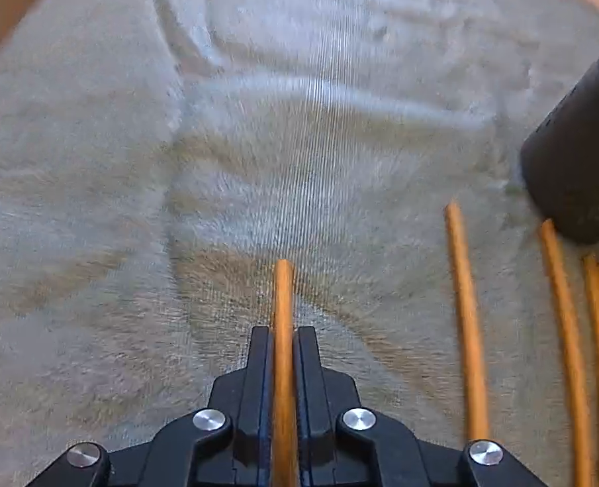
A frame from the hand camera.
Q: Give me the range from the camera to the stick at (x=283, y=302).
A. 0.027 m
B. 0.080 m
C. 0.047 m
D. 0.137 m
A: D
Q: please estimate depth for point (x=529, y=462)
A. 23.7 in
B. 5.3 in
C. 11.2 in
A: B
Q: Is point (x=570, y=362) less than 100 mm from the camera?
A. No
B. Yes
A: A
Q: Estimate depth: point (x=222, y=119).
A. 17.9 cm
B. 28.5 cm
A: A
